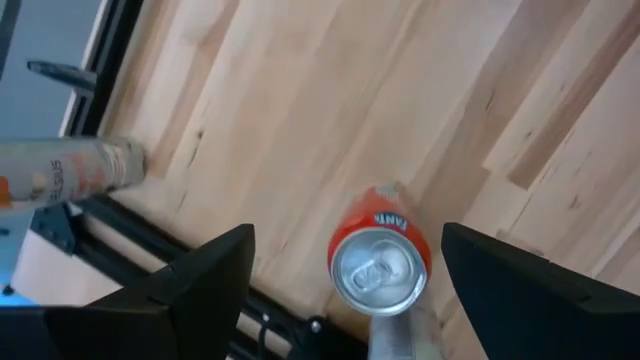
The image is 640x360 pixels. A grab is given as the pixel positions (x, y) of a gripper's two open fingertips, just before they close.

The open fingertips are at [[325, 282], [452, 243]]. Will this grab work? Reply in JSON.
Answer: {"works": true}

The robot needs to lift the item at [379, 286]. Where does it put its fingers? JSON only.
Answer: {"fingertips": [[316, 243], [446, 255]]}

